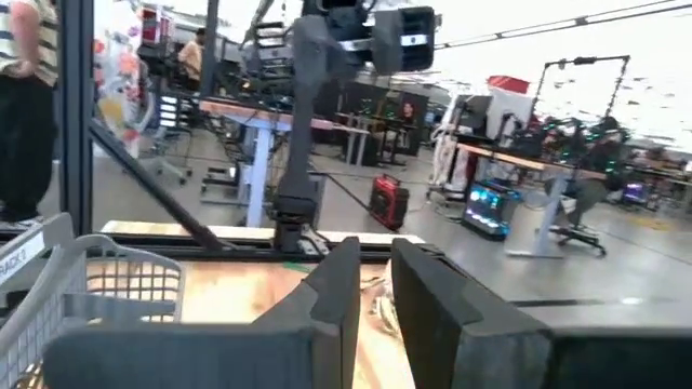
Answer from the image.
**Between the point at (x=254, y=205) and the point at (x=519, y=111), which is nearer the lens?**
The point at (x=254, y=205)

**Between the point at (x=486, y=314) and the point at (x=690, y=95), which is nearer the lens?**
The point at (x=486, y=314)

**Between the point at (x=654, y=90) and the point at (x=266, y=143), which is nearer the lens?**
The point at (x=266, y=143)

